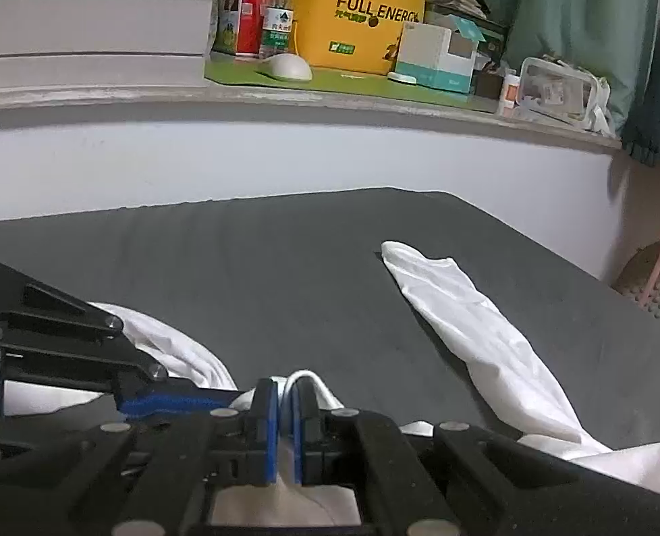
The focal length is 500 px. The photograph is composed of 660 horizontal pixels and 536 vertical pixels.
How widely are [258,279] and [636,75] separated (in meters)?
1.29

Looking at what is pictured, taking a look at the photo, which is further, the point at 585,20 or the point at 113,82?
the point at 585,20

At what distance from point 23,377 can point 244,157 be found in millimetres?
551

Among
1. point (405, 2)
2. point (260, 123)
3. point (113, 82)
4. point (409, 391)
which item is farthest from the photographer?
point (405, 2)

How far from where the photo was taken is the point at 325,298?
497mm

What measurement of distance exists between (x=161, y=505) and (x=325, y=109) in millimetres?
689

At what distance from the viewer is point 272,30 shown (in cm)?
105.3

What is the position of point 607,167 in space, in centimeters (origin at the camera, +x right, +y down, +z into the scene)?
(85.4, -30.4, 134.9)

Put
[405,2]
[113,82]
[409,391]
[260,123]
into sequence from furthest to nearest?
[405,2] → [260,123] → [113,82] → [409,391]

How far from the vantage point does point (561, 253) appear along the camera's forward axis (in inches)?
55.16

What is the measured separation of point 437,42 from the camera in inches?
43.22

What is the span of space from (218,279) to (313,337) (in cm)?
12.3

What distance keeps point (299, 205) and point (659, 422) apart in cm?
53.1

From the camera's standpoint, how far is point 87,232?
1.725 ft

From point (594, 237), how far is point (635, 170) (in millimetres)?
273

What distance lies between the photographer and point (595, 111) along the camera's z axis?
119.1 cm

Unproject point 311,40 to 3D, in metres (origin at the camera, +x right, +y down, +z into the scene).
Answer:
(-0.035, -0.524, 1.072)

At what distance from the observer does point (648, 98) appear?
1128mm

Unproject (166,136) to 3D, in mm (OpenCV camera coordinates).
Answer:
(-202, -165, 588)

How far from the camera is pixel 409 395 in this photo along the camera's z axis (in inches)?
15.30

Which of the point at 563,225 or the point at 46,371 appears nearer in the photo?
the point at 46,371

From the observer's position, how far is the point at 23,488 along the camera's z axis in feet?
0.20

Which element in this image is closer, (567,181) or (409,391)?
(409,391)
